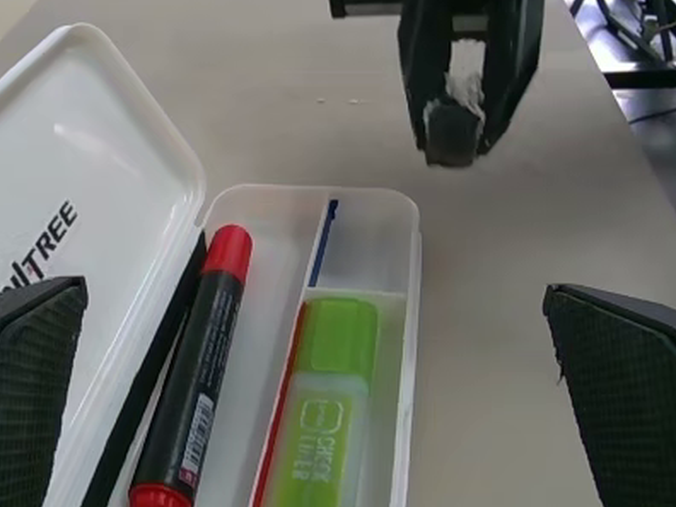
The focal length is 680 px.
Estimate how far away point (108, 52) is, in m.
0.247
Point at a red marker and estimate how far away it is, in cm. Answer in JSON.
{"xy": [176, 444], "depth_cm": 19.4}
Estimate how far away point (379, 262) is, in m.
0.263
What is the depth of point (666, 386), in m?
0.073
